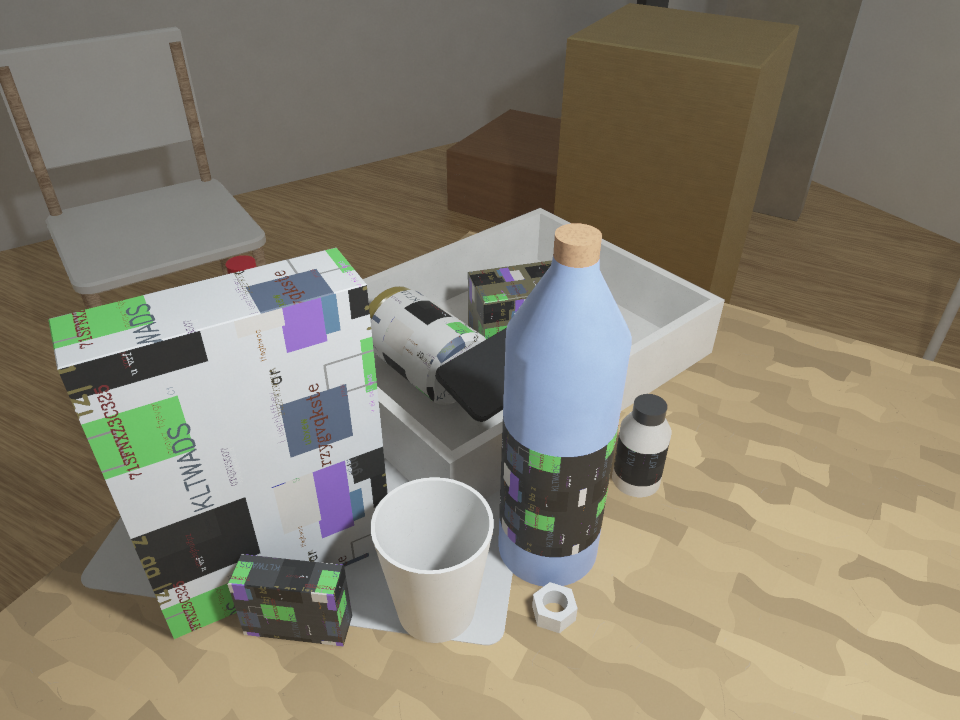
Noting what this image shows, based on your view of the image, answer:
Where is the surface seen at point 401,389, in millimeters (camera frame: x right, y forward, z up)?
(-87, 833, -33)

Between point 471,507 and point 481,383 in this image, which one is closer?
point 471,507

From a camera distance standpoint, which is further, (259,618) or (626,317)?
(626,317)

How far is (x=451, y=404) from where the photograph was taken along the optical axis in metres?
0.813

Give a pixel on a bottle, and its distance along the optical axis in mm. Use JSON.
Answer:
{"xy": [642, 447], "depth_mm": 676}

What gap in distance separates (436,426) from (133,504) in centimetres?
34.1

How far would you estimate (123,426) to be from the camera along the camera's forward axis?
46.6 centimetres

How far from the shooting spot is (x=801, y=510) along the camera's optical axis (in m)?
0.704

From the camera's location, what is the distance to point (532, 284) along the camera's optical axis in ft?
2.830

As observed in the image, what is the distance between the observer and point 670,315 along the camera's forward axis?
90.8cm

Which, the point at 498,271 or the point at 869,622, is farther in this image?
the point at 498,271

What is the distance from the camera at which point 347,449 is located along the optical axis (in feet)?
1.877

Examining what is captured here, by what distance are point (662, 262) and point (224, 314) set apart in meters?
1.499

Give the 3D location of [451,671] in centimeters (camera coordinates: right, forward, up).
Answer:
(-2.2, 57.4, -23.9)

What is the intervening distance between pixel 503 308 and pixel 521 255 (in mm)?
211

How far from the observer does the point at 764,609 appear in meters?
0.619

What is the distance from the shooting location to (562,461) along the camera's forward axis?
54.1 centimetres

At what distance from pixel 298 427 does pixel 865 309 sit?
7.613 feet
